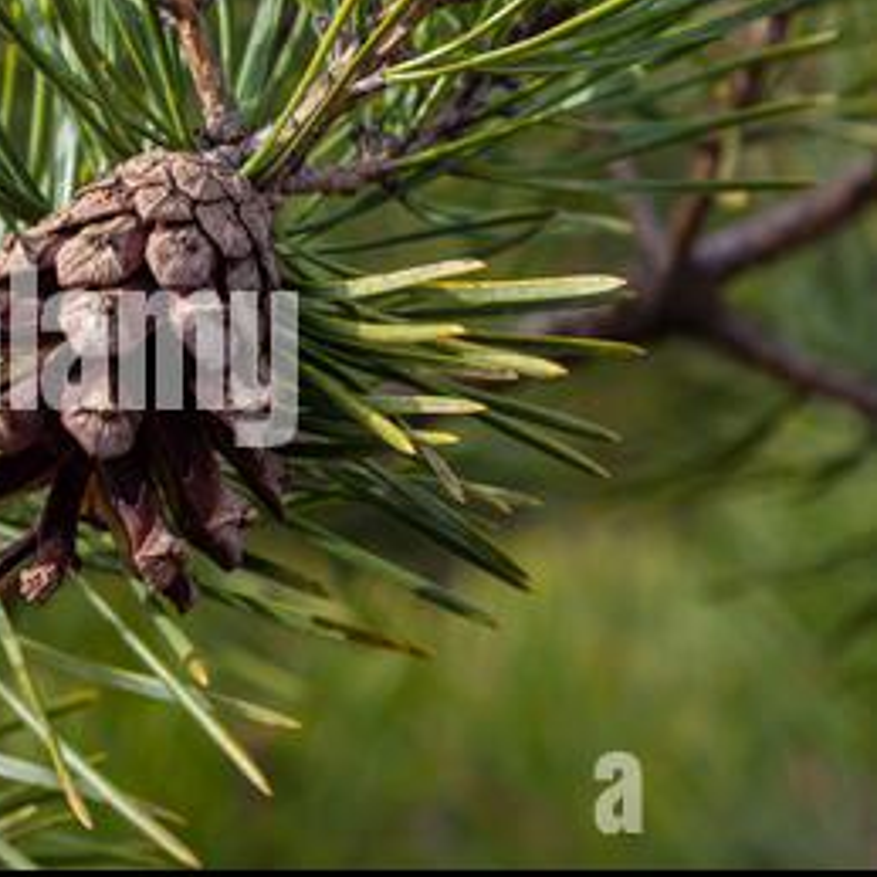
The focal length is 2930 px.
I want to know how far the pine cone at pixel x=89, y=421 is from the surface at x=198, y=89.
52 mm

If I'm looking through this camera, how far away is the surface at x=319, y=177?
328 mm

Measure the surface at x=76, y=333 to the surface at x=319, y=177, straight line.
47 mm

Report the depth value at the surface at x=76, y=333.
293 mm

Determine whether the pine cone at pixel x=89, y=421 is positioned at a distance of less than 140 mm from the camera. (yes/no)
No

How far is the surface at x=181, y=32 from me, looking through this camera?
328 mm

